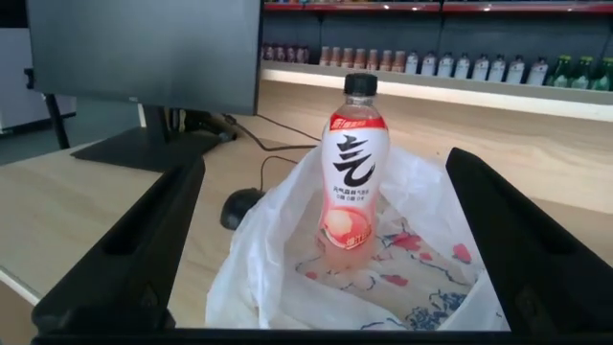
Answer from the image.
- the spot at 80,187 distance from viewpoint: 53.1 cm
- line length the spot at 272,298 to the spot at 178,58: 48.1 cm
- the spot at 527,155 depth (from camera): 51.3 cm
- est. distance the spot at 80,187 to the spot at 60,60: 32.7 cm
